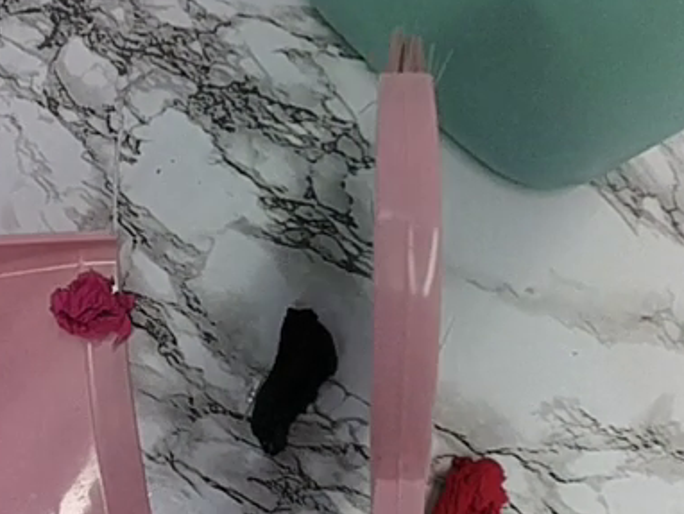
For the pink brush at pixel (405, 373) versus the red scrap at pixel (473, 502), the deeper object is the red scrap.
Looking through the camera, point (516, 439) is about 236 mm away.
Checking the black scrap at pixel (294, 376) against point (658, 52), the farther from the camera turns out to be the black scrap at pixel (294, 376).
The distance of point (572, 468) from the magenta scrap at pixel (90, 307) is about 203 mm.
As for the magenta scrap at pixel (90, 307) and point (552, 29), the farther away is the magenta scrap at pixel (90, 307).
